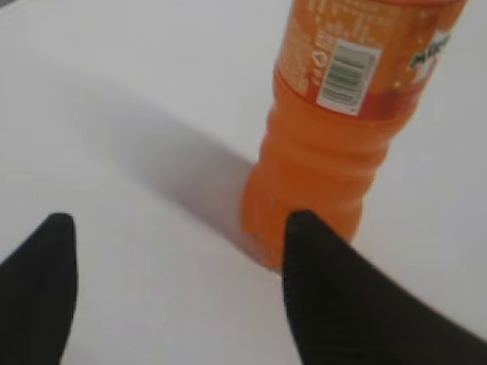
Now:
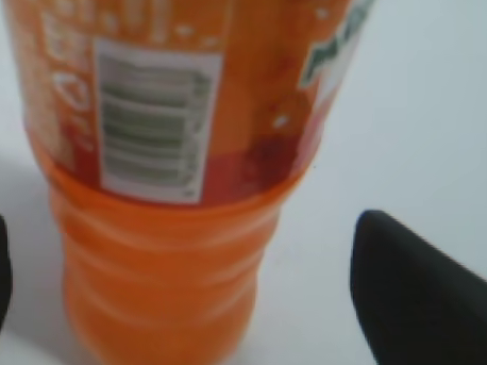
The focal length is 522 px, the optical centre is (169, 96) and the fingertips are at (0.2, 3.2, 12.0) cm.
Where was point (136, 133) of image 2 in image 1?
[340, 77]
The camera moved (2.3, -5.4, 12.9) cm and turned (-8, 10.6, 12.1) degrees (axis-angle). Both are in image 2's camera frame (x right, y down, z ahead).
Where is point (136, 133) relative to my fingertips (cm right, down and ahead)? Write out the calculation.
In image 1: (340, 77)
Lens distortion: small
With the camera's turn undone = (340, 77) rotated by (8, -10.6, -12.1) degrees = (226, -19)
Shift in y = -19 - 133 = -152 px
Pixels from centre = -19 - 96 = -115 px
Depth = (focal length · move down - pixels from centre · move ahead) / shift = (522 · (-5.4) - (-115) · 12.9) / (-152) = (-2818.8 - (-1483.5)) / (-152) = -1335.3 / (-152) = 8.8 cm
Right of the camera = (x - centre x) · depth / focal length = (136 - 169) · 8.8 / 522 = -0.6 cm
Down from the camera = (y - centre y) · depth / focal length = (133 - 96) · 8.8 / 522 = 0.6 cm
Offset = (right, down, depth) - fingertips = (-0.6, 0.6, 8.8) - (0.2, 3.2, 12.0) = (-0.8, -2.6, -3.2) cm
Is that point where the fingertips would close? no
